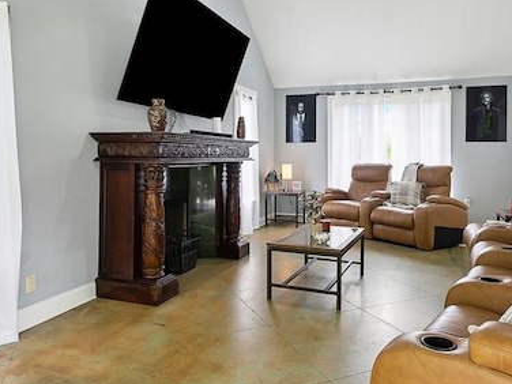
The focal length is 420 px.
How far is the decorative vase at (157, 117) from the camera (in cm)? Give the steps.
Edge pixels: (157, 98), (157, 132)
Real size: about 27.5 cm
Apparent size = 132 - 98 = 34 px
Depth = focal length * real size / apparent size = 420 * 27.5 / 34 = 339.7 cm
